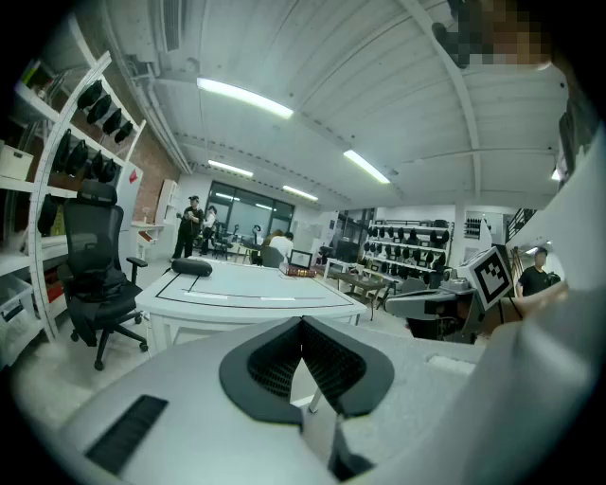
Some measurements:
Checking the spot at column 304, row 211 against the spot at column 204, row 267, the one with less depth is the spot at column 204, row 267.
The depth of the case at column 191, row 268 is 0.48 meters.
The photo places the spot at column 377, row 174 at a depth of 2.39 meters.
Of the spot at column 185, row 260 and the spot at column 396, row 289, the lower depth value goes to the spot at column 185, row 260.
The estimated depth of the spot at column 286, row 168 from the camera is 3.76 meters.
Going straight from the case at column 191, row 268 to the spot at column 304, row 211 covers 5.11 meters.
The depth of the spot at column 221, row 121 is 2.07 meters.
